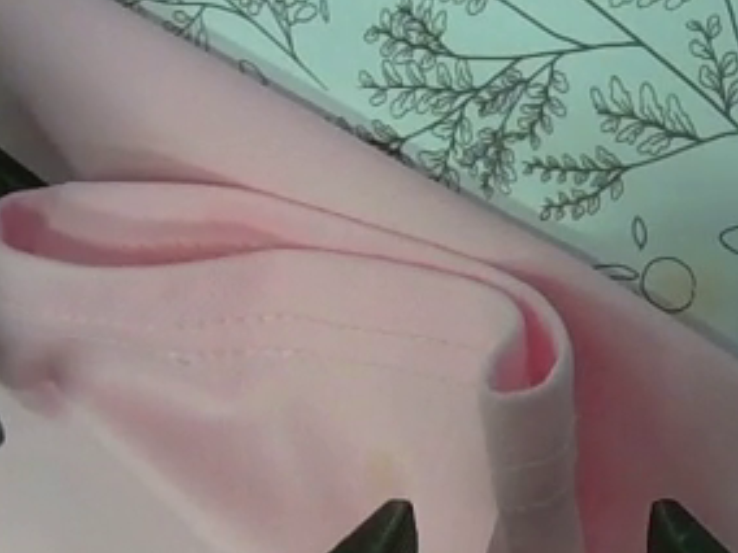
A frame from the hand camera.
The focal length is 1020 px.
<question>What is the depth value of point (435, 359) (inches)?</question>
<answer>7.0 inches</answer>
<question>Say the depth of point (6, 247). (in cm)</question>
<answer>20.1 centimetres</answer>
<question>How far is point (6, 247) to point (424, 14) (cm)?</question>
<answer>8.9 centimetres</answer>
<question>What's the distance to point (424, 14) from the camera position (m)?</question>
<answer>0.173 metres</answer>
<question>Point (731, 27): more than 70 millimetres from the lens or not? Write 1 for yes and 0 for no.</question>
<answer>1</answer>
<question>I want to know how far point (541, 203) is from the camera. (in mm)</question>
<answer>167 millimetres</answer>
